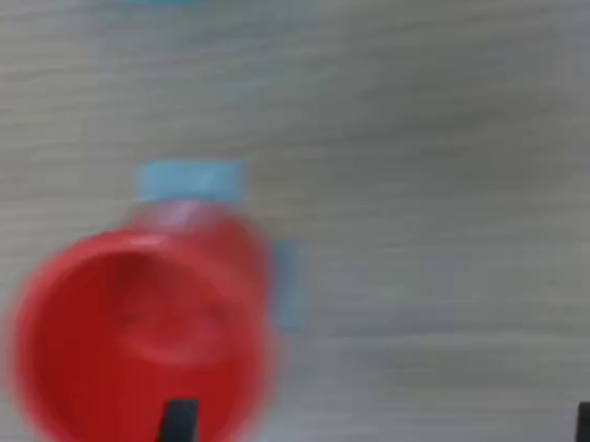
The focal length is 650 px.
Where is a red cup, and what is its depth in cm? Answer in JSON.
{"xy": [145, 317], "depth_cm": 30.1}
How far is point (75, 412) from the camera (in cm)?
25.6
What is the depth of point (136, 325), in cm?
30.2
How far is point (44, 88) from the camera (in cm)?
28.0
